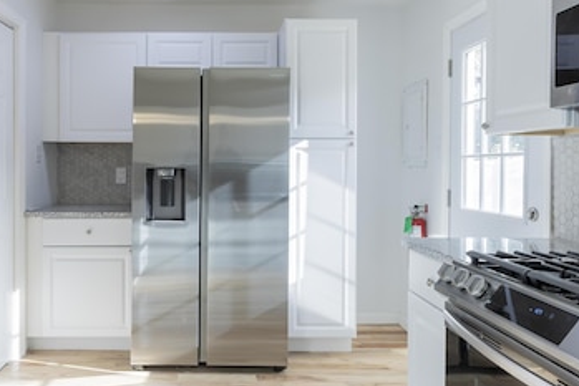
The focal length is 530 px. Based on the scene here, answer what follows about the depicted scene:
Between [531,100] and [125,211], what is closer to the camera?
[531,100]

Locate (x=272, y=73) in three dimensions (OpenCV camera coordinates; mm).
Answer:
(-108, -708, 3145)

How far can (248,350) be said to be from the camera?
3215 millimetres

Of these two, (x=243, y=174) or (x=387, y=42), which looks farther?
(x=387, y=42)

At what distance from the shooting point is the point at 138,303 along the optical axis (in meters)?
3.12

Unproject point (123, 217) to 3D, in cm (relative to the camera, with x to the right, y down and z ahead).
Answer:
(-104, 16, 324)

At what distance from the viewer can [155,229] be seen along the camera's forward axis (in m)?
3.11

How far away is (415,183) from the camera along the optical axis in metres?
3.88

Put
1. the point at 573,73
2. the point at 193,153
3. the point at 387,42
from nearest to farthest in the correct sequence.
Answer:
the point at 573,73
the point at 193,153
the point at 387,42

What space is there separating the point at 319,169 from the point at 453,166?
80cm

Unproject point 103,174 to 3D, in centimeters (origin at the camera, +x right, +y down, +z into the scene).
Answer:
(-139, -14, 382)

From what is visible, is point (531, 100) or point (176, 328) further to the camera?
point (176, 328)

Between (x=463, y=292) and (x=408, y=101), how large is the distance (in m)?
2.48

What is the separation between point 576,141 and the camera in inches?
90.1

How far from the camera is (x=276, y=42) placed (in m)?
3.68

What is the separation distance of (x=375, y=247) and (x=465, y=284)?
8.14 ft

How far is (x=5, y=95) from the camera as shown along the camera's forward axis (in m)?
2.98

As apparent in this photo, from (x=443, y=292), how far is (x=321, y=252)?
1.70 metres

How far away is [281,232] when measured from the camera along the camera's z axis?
3221 mm

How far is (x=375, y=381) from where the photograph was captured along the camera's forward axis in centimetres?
315

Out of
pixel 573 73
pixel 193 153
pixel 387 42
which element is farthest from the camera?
pixel 387 42

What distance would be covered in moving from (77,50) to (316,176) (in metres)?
1.84

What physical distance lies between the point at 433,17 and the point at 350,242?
5.15 ft
